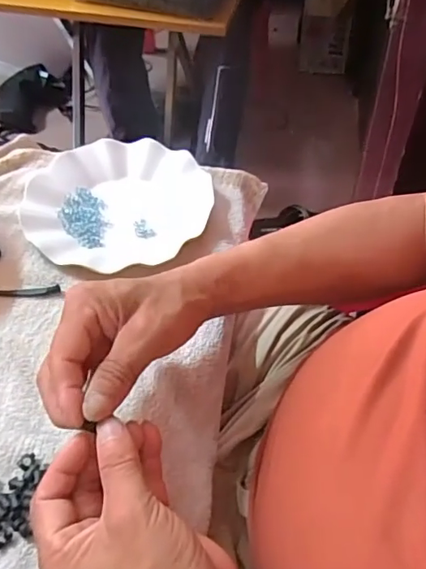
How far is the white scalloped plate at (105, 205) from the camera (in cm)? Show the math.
Endpoints: (18, 207), (212, 205)
True span ~ 20.0 cm
Span in pixels = sqrt((212 - 18)**2 + (207 - 205)**2) = 194 px
Focal length ~ 520 px
Depth = focal length * true span / span in pixels = 520 * 20.0 / 194 = 53.6 cm
